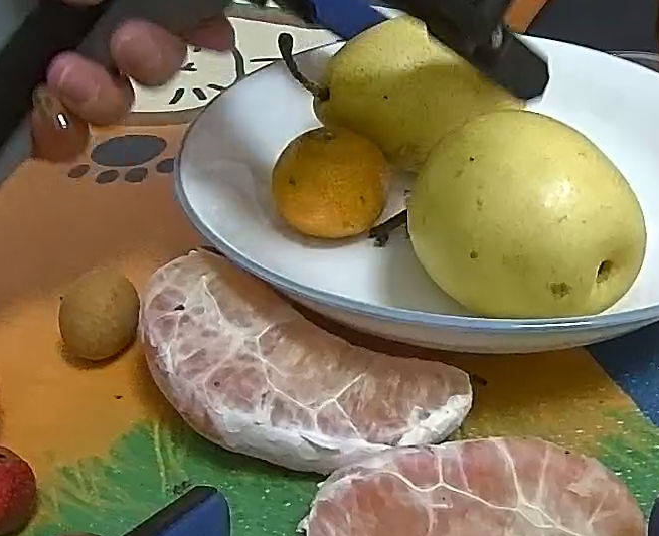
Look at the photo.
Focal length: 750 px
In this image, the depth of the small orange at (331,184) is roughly 0.242 meters.
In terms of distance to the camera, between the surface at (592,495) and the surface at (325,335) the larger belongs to the surface at (325,335).
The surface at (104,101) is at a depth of 0.195 meters.
